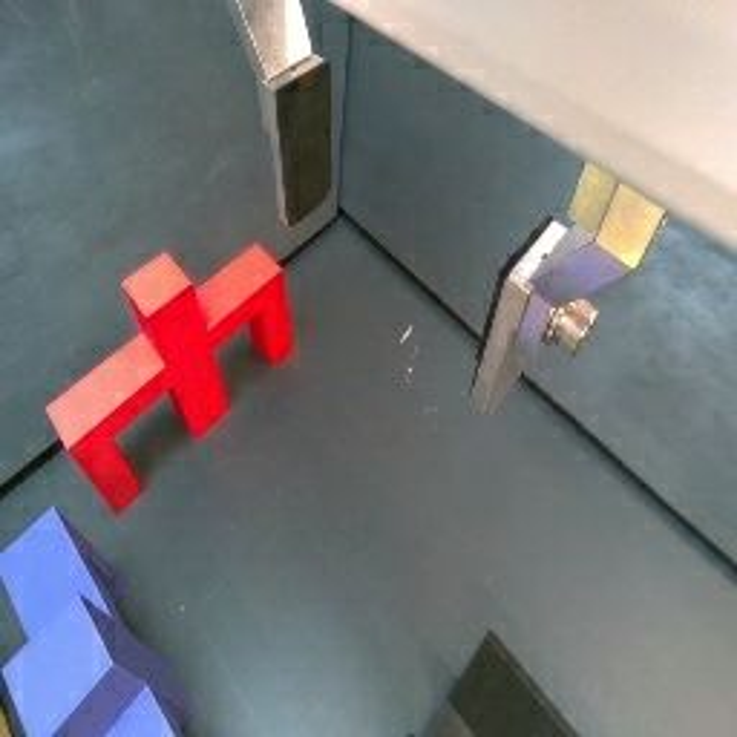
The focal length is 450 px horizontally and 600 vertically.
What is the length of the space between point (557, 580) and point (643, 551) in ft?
0.207

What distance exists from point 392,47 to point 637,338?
10.60 inches

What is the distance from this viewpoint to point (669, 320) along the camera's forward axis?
289 millimetres

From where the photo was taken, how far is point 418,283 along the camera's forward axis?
16.01 inches

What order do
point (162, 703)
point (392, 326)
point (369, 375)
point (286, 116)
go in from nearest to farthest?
point (286, 116) < point (162, 703) < point (369, 375) < point (392, 326)

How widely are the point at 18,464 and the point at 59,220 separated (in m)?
0.130

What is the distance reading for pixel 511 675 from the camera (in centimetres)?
22.8

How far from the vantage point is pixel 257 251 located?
1.065 feet

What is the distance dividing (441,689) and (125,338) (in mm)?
287

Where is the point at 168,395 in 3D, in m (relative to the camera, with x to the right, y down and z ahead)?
(-0.148, 0.014, 0.349)

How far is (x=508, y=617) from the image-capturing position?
0.275 m

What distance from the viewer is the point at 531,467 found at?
0.322 m

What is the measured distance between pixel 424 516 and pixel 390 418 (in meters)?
0.062

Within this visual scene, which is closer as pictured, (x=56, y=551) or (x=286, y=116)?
(x=286, y=116)

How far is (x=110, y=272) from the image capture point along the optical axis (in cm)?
33.3

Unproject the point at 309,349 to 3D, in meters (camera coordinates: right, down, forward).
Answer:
(-0.041, -0.013, 0.371)

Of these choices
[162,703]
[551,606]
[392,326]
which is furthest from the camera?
[392,326]

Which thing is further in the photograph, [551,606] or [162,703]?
[551,606]

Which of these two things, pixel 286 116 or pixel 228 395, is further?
pixel 228 395

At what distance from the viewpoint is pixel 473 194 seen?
0.360m

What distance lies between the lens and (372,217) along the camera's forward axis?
0.428 m

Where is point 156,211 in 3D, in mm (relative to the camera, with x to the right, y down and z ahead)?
(-158, -94, 350)

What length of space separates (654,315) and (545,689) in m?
0.190
